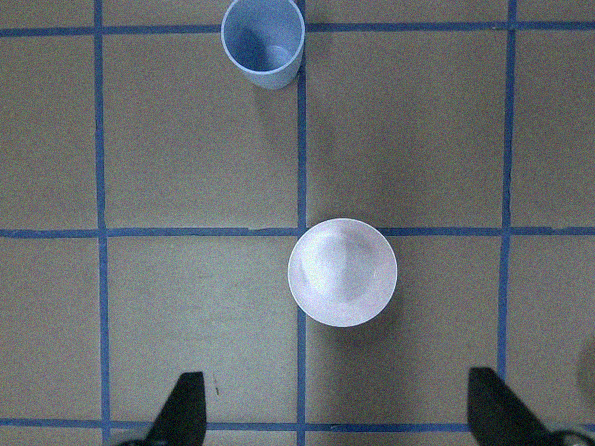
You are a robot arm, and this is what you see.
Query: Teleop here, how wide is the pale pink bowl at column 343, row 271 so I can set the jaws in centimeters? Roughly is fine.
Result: 12 cm
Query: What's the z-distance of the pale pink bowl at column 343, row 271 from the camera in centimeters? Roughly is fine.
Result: 52 cm
